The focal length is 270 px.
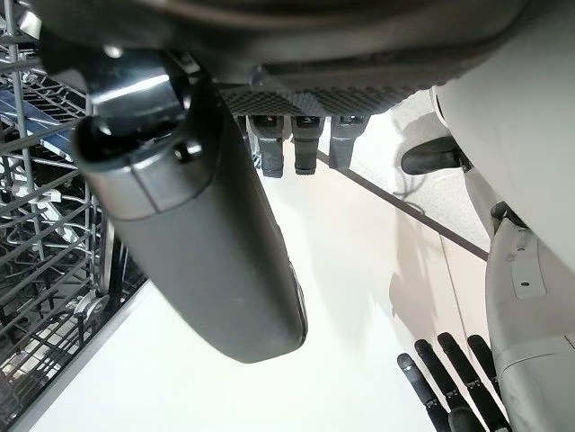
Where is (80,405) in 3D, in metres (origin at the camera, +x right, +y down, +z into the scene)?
(-0.165, 0.143, 0.215)

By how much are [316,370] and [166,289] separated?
32.4cm

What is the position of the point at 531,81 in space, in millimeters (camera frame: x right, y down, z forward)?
(75, -44, 84)

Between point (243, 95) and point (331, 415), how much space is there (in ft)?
1.09

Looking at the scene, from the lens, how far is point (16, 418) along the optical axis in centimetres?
20.7

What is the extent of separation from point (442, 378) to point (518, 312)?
0.331 ft

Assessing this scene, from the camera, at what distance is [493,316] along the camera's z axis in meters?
0.28

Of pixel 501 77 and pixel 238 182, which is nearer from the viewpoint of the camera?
pixel 238 182

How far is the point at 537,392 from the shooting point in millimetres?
204

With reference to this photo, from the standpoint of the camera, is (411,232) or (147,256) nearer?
(147,256)

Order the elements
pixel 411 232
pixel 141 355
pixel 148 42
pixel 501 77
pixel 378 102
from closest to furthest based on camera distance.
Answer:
pixel 148 42
pixel 378 102
pixel 501 77
pixel 141 355
pixel 411 232

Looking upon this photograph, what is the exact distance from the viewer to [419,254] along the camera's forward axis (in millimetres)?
628

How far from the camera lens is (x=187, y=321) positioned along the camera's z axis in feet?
0.19

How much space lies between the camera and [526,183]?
0.12m

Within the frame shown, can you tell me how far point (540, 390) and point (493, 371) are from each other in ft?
0.19

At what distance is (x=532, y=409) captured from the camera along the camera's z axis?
200mm

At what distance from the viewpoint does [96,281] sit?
29.7 centimetres

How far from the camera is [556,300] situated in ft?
0.82

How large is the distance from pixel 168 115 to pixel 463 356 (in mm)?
348

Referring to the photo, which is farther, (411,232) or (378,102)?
(411,232)

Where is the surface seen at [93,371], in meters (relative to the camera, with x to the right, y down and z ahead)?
(-0.168, 0.127, 0.236)

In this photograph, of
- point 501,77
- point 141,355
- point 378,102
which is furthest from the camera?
point 141,355

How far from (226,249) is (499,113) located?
12.5 cm
